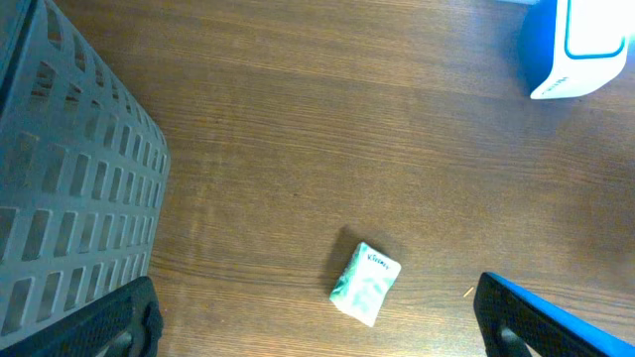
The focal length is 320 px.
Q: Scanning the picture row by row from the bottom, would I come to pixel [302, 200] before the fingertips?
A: no
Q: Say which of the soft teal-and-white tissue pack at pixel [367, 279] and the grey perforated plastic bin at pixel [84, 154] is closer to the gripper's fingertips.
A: grey perforated plastic bin
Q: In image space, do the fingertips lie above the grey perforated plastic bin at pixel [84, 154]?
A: no
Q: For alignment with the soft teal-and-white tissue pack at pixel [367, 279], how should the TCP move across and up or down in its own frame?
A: 5.4 cm right and 18.3 cm down
